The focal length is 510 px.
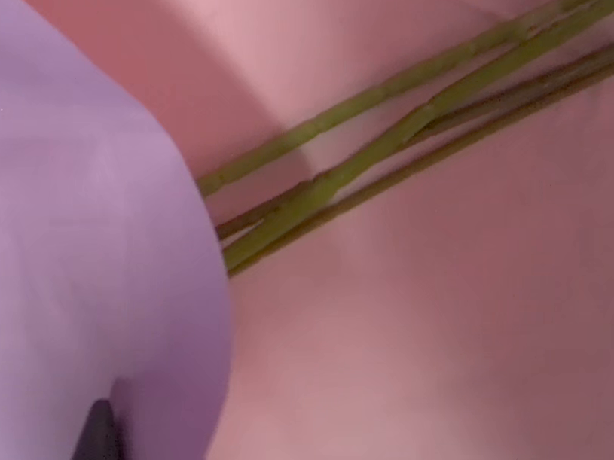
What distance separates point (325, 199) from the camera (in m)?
0.157

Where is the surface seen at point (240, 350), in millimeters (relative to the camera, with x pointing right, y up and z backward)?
(-21, -33, -161)

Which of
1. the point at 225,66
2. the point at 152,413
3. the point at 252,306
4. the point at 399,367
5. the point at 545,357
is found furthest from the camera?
the point at 545,357

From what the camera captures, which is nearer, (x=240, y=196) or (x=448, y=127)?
(x=240, y=196)

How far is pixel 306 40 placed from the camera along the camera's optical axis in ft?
0.460

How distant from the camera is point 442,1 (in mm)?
154

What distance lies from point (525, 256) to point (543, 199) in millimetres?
17

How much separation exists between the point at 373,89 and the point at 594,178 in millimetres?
81

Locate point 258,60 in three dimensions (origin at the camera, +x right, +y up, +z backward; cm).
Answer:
(-1.2, 4.2, -13.6)

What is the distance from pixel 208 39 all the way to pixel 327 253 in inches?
2.71

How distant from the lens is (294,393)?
6.84 inches

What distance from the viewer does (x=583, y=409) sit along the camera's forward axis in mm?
225

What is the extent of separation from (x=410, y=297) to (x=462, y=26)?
0.077m

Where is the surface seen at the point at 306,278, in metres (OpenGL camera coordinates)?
(-0.002, -0.013, -0.163)

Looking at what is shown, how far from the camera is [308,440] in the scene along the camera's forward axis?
181 millimetres

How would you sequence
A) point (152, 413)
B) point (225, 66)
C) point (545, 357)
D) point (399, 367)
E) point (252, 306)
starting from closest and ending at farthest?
point (152, 413), point (225, 66), point (252, 306), point (399, 367), point (545, 357)

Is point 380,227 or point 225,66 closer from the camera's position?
point 225,66

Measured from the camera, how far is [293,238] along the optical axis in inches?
6.16

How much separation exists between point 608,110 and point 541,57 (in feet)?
0.097

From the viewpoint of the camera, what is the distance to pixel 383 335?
180mm

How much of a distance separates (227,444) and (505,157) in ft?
0.383

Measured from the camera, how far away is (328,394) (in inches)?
7.04

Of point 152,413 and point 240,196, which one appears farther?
point 240,196
